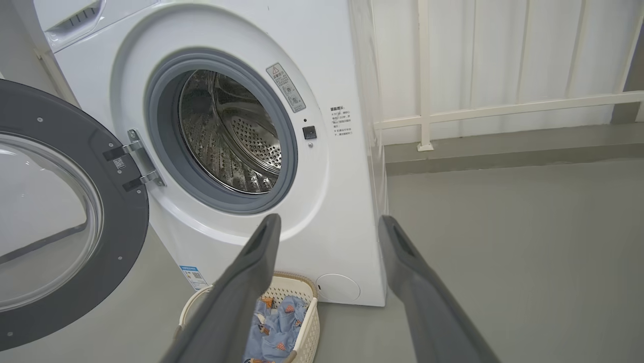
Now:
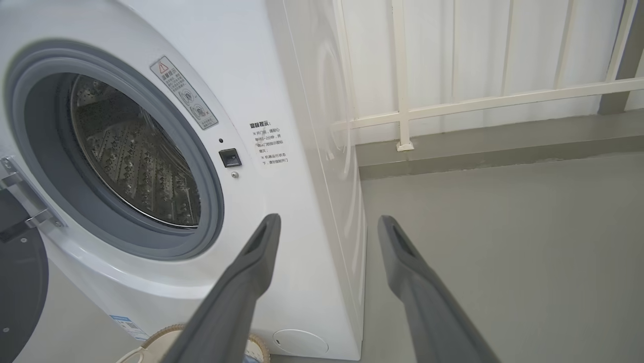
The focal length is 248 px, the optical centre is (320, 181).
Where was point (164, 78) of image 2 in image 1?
[274, 77]
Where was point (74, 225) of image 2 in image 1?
[173, 185]
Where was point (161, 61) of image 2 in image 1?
[275, 66]
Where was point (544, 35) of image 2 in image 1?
[557, 50]
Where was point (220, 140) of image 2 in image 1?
[304, 120]
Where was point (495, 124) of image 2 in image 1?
[511, 130]
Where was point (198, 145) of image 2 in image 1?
[288, 123]
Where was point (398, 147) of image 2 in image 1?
[419, 148]
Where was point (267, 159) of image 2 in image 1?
[338, 132]
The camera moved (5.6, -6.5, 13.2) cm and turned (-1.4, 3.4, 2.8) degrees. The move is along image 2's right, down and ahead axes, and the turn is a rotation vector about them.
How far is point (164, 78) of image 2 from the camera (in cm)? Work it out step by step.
In image 1: (274, 77)
Lens distortion: small
Corrected for the turn = (274, 77) rotated by (1.4, -3.4, -2.8) degrees = (253, 71)
Shift in x = 253 - 164 = 89 px
Pixels from centre = 253 - 320 = -67 px
Depth = (focal length * move right - pixels from centre * move ahead) / shift = (248 * 5.6 - (-67) * 13.2) / 89 = (1388.8 - (-884.4)) / 89 = 2273.2 / 89 = 25.5 cm
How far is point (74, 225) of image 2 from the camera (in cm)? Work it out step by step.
In image 1: (173, 185)
Lens distortion: too large to triangulate
Depth: about 41.8 cm
